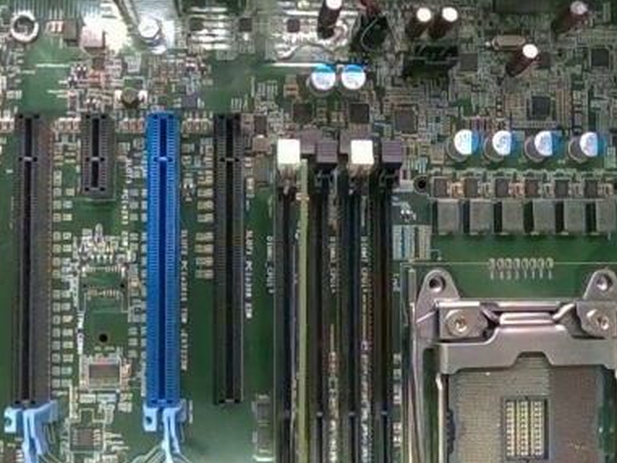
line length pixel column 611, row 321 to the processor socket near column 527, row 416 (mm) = 41
